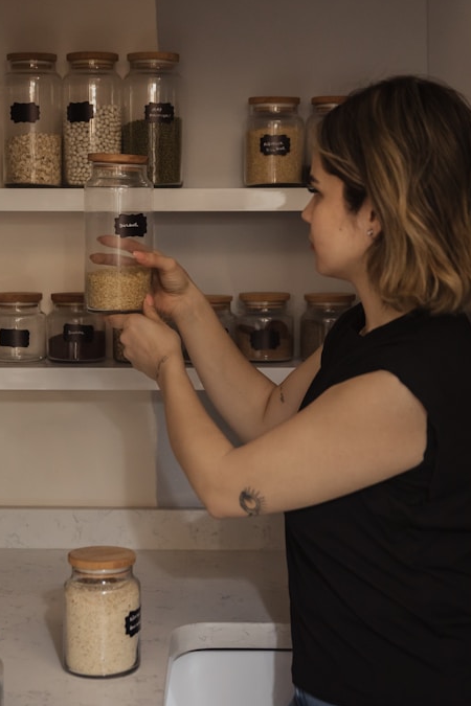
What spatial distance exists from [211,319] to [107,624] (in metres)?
0.53

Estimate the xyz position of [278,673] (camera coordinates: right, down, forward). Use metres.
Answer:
(0.07, 0.52, 1.82)

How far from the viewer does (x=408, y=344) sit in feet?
4.60

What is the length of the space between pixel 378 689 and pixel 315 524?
0.22m

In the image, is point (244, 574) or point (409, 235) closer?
point (409, 235)

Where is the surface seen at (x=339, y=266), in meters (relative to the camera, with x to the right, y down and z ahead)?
(0.14, -0.12, 1.50)

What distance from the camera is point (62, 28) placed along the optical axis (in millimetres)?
2116

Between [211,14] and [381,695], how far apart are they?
1.30 metres

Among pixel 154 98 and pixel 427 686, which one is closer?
pixel 427 686

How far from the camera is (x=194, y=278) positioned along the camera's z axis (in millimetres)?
2163

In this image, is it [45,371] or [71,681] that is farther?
[45,371]

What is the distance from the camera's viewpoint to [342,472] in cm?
136

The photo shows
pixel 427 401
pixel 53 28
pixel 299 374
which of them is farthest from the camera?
pixel 53 28

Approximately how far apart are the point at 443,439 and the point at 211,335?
0.53 m

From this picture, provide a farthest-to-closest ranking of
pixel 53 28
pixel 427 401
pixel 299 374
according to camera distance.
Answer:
pixel 53 28 > pixel 299 374 > pixel 427 401

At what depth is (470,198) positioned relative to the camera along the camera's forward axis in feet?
4.72

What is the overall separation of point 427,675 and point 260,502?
303 mm

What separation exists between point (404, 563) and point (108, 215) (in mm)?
695

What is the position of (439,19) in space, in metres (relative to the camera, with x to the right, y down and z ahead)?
(0.37, -0.60, 2.00)

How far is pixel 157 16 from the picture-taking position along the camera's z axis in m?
2.11

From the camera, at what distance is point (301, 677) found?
1514 millimetres

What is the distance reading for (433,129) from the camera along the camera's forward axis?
1.42 metres

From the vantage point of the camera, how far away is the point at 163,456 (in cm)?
220
